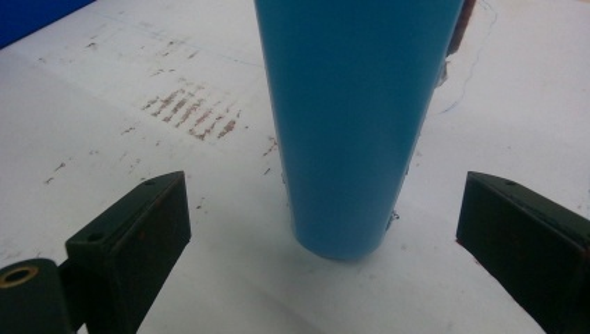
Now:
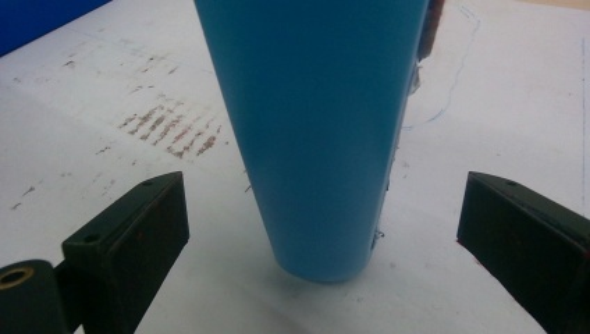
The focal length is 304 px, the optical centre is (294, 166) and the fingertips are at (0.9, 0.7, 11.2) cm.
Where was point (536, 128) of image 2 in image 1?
[547, 123]
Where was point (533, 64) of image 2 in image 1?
[549, 59]
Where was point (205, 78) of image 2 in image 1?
[225, 64]
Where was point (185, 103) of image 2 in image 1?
[206, 88]
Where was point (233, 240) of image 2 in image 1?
[252, 218]
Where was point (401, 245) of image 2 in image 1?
[413, 228]
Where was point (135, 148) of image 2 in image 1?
[158, 129]
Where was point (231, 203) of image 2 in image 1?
[251, 185]
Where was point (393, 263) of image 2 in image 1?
[404, 245]
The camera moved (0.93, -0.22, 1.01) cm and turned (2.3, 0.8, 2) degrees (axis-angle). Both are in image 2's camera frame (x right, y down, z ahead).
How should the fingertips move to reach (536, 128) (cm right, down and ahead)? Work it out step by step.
Same point in image 1: (547, 123)
Lens distortion: small
Corrected for the turn = (547, 123) rotated by (-2.3, -0.8, -2) degrees = (537, 127)
Disparity in x = 537 - 536 = 1 px, too small to triangulate
Depth by eye ≈ 21.9 cm
Right of the camera ≈ 17.6 cm
Down from the camera ≈ -2.8 cm
Offset = (right, down, depth) - fingertips = (17.6, -2.8, 21.9) - (0.9, 0.7, 11.2) = (16.7, -3.5, 10.7) cm
Between the fingers? no
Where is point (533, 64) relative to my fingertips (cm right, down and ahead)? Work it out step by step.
Same point in image 1: (549, 59)
Lens distortion: small
Corrected for the turn = (549, 59) rotated by (-2.3, -0.8, -2) degrees = (535, 65)
Disparity in x = 535 - 533 = 2 px, too small to triangulate
Depth by eye ≈ 26.3 cm
Right of the camera ≈ 20.9 cm
Down from the camera ≈ -8.9 cm
Offset = (right, down, depth) - fingertips = (20.9, -8.9, 26.3) - (0.9, 0.7, 11.2) = (20.0, -9.6, 15.1) cm
Between the fingers? no
